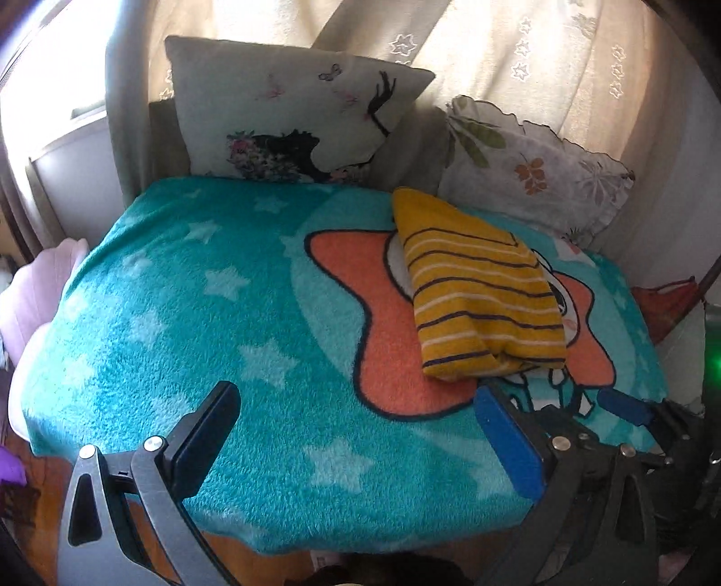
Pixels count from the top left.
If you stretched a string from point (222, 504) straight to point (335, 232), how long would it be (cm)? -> 37.1
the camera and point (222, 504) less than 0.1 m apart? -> no
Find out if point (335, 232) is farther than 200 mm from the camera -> yes
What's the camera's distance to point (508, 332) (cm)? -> 28.1
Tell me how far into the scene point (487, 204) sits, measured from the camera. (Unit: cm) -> 49.6
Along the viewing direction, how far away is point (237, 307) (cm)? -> 29.7
